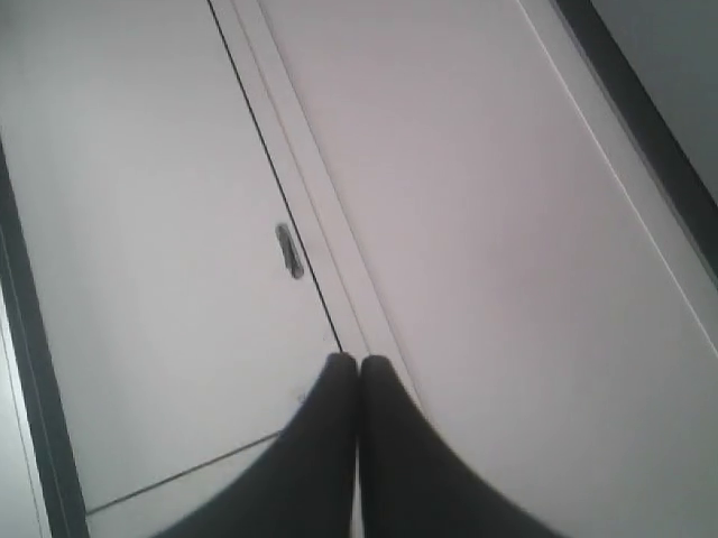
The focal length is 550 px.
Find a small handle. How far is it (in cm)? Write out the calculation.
Pixel: (290, 252)
Endpoints: (278, 225), (299, 278)
Span in the image = √((299 - 278)² + (278 - 225)²) = 57 px
True span ≈ 14.7 cm
Distance = focal length · true span / span in the image = 550 · 14.7 / 57 = 141.8 cm
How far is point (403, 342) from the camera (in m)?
1.286
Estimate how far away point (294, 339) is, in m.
1.361
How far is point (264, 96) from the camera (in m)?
1.481
